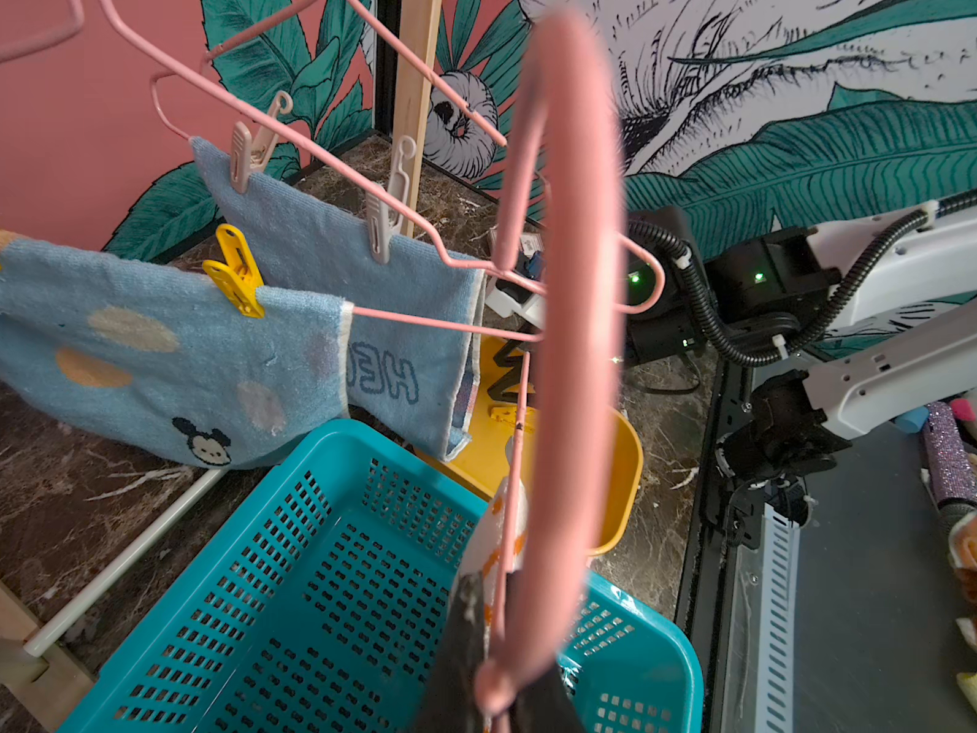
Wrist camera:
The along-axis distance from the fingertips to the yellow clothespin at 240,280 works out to 147 mm.
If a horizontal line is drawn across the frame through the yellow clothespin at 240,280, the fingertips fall below it.
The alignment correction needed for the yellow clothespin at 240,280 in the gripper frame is 128 mm to the left and 24 mm up.
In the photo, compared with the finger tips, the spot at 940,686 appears lower.
